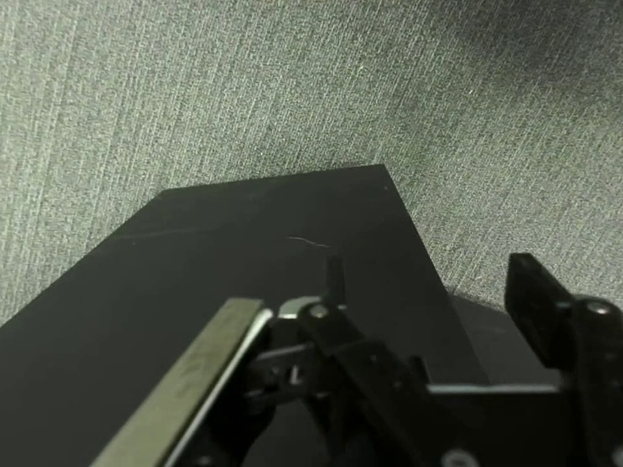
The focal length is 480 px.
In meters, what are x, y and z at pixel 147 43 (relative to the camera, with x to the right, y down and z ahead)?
(-0.237, -0.277, 0.719)

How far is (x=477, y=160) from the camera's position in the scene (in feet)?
2.430

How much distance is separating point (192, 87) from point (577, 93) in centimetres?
58.4

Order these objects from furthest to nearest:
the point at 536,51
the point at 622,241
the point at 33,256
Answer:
the point at 33,256 > the point at 622,241 > the point at 536,51

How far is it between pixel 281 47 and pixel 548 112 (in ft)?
1.363

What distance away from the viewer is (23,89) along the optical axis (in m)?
0.754

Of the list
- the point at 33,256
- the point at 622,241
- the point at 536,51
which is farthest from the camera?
the point at 33,256

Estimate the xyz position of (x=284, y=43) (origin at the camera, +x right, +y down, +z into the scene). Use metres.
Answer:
(-0.038, -0.279, 0.703)

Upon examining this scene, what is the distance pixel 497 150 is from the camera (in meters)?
0.733

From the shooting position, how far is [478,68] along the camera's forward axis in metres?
0.694

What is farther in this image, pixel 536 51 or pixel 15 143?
pixel 15 143

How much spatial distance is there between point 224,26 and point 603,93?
0.574 meters

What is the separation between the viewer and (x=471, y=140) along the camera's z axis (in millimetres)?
730

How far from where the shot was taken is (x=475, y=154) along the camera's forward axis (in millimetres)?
738

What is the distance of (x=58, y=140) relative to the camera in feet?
2.553

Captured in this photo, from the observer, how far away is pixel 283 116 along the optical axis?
0.739 meters

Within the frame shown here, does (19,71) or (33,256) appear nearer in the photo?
(19,71)

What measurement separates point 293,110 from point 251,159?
0.103 metres

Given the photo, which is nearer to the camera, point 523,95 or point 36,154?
point 523,95

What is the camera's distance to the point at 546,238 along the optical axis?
30.58 inches

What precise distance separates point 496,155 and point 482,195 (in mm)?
67

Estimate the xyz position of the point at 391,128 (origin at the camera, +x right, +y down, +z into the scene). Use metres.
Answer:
(0.125, -0.163, 0.734)

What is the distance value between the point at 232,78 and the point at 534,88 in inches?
17.96
